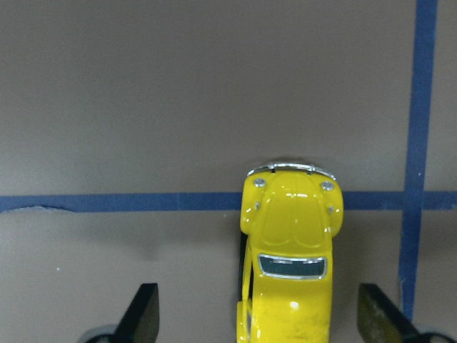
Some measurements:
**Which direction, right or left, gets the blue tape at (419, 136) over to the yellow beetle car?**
left

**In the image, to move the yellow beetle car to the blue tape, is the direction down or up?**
up

